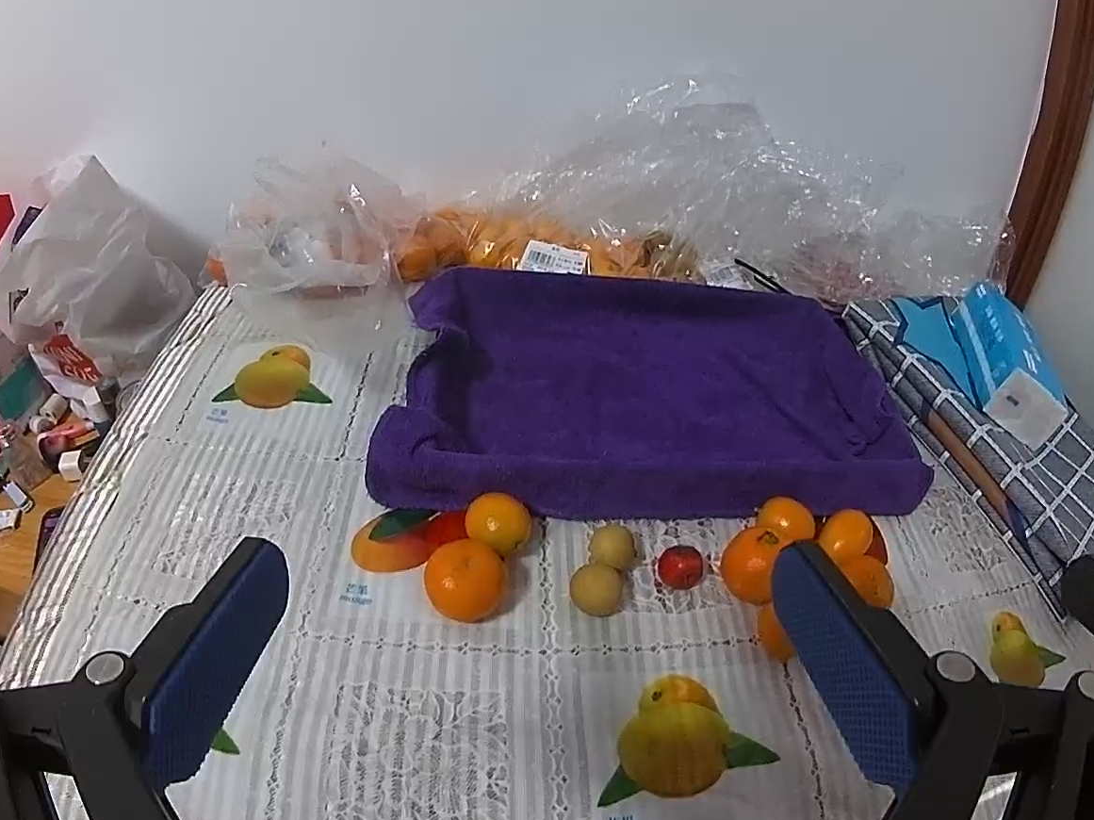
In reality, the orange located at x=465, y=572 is 39 mm wide.
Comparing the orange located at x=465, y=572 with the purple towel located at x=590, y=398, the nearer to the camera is the orange.
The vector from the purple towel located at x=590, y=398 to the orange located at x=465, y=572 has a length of 174 mm.
